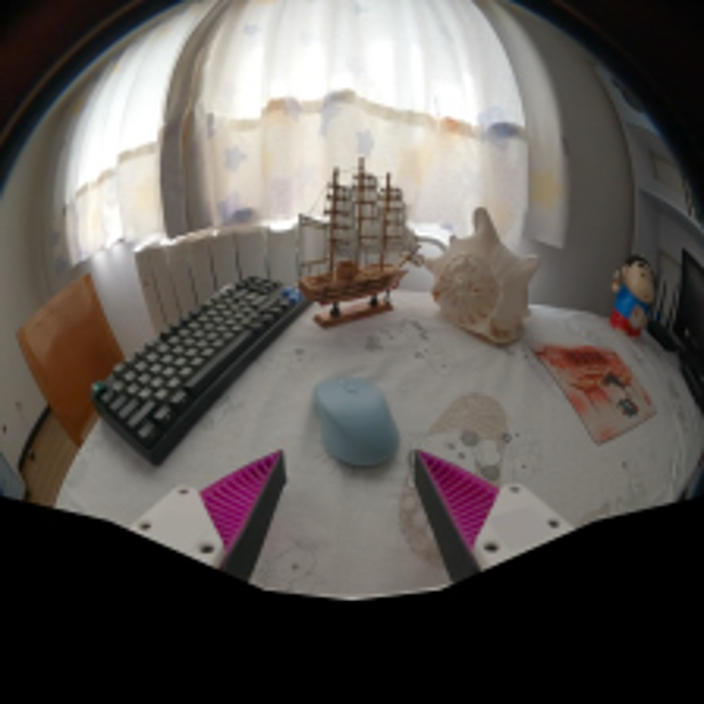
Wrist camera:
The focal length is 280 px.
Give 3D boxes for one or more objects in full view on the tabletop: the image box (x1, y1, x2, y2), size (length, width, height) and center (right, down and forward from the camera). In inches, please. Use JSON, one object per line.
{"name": "blue computer mouse", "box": [314, 377, 399, 465], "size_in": [3.1, 2.2, 1.4], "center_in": [0.0, 2.3, 8.9]}

